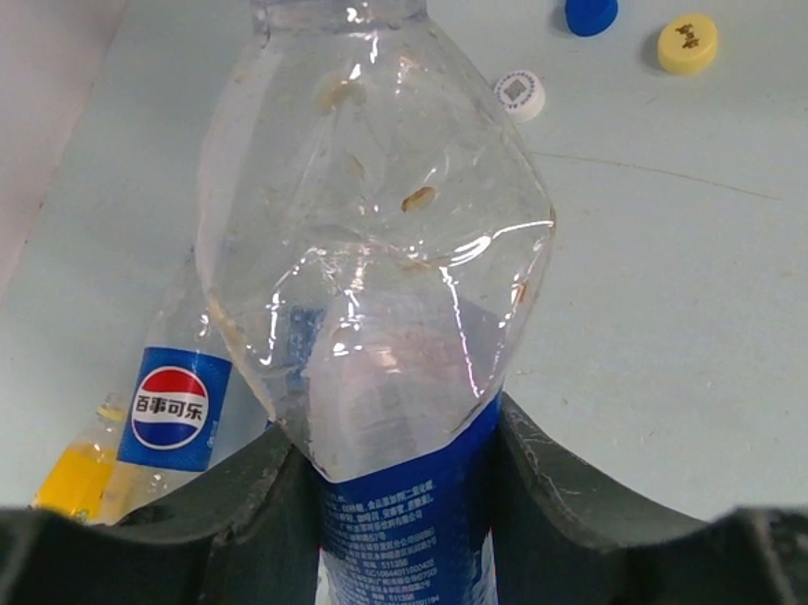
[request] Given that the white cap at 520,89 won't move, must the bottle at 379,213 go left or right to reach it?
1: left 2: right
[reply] 2
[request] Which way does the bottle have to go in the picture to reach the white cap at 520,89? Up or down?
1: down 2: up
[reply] 2
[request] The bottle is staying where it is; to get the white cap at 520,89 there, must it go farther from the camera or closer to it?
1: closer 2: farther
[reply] 1
